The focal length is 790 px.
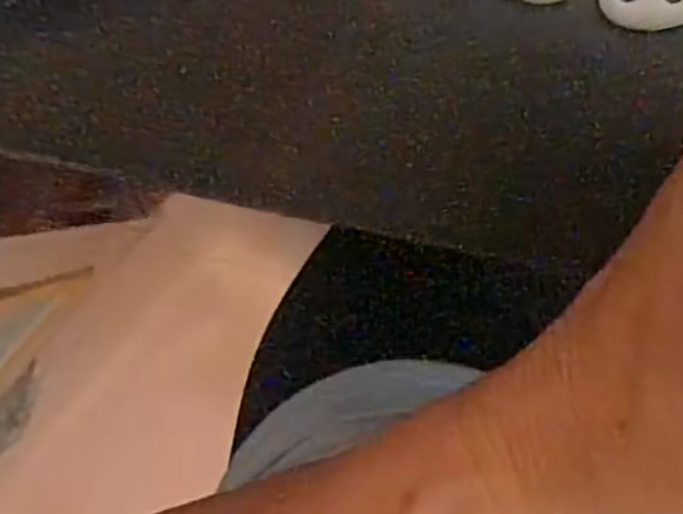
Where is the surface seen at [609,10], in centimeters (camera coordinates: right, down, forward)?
(6.2, -5.7, 17.4)

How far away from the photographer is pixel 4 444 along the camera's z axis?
1.034 metres

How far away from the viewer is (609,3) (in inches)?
6.82

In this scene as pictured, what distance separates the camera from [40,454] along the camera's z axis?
1.072 meters

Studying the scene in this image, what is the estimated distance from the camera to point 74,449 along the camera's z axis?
1100mm

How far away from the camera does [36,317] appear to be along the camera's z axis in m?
0.910

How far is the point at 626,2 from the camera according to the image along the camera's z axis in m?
0.172

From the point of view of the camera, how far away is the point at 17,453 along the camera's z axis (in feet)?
3.445

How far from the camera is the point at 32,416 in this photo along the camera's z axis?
104.3cm

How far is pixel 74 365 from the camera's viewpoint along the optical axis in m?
1.052
